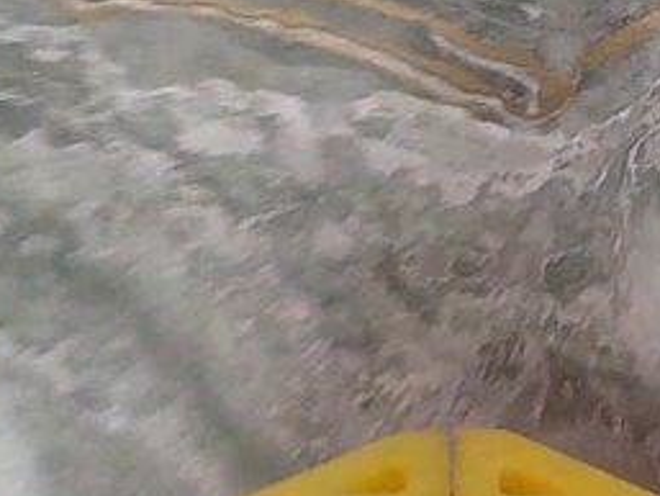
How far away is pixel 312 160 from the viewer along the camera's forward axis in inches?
4.99

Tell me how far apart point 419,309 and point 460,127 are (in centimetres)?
2.3

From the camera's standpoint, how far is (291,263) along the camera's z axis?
0.129 metres

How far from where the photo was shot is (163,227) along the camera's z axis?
0.132m

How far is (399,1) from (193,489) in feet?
0.222

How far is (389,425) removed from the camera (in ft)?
0.427

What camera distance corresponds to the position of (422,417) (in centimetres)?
12.9

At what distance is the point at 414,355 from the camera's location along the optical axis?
0.128 metres

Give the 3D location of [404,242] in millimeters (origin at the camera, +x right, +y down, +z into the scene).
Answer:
(9, -1, 126)

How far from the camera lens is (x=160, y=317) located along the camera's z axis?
0.134 meters

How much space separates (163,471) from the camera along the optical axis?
0.449 feet

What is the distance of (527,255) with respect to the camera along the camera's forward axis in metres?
0.123

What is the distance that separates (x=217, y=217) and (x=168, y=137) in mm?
12

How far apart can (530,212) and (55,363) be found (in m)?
0.064

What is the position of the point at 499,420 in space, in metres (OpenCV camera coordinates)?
(0.021, 0.021, 0.127)

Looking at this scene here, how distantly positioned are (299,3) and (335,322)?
0.131 ft

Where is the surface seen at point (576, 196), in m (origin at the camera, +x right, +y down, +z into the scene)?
(0.030, -0.006, 0.121)

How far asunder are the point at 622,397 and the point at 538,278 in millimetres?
18
